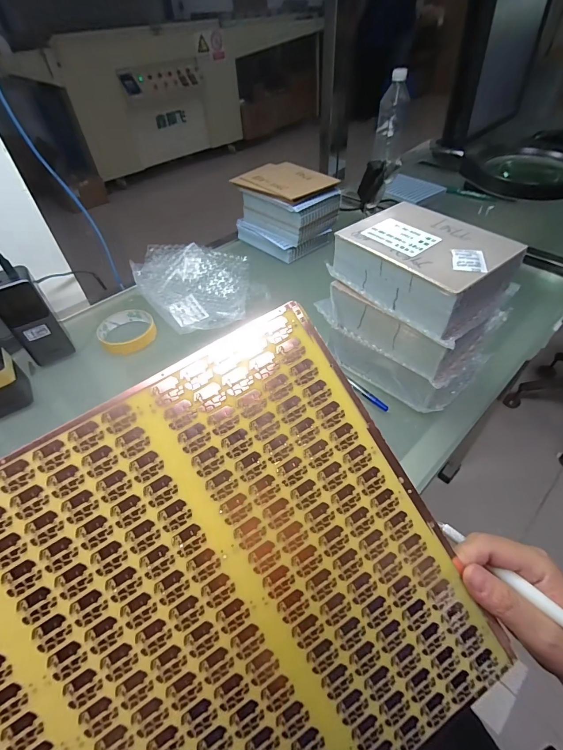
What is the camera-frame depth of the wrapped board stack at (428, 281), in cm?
37.9
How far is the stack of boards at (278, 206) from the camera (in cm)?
69.0
